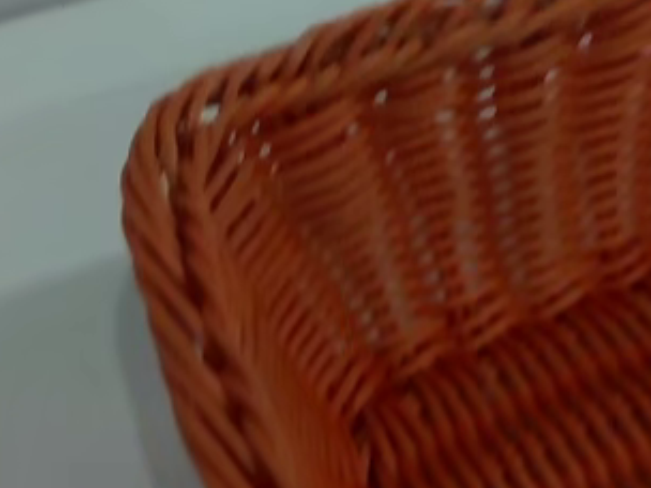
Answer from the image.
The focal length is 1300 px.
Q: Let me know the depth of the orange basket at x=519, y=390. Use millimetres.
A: 371 mm
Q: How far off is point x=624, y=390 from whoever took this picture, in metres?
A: 0.371 m
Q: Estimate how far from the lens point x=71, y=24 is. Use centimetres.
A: 45.9 cm
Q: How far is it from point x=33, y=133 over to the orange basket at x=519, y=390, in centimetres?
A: 17.7 cm
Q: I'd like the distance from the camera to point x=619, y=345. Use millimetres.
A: 379 mm
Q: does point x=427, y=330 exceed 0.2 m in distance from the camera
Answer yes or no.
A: yes
